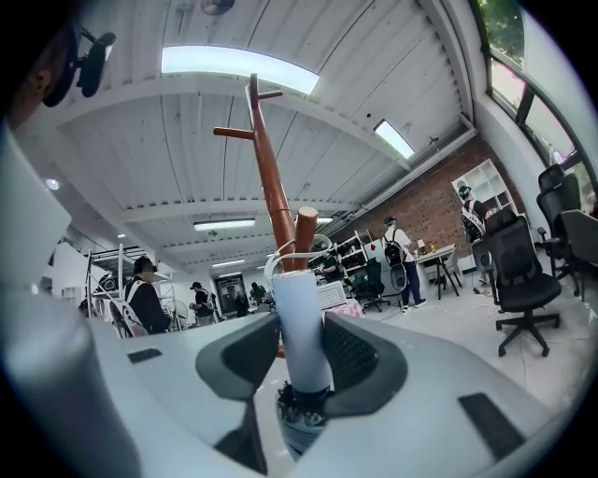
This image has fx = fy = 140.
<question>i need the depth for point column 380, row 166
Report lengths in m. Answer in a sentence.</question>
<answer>I'd estimate 2.71 meters.</answer>
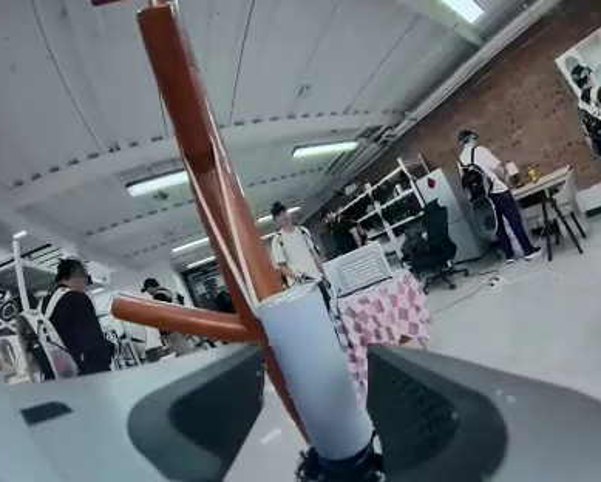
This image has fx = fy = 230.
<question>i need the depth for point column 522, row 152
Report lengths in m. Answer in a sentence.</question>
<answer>I'd estimate 2.33 meters.</answer>
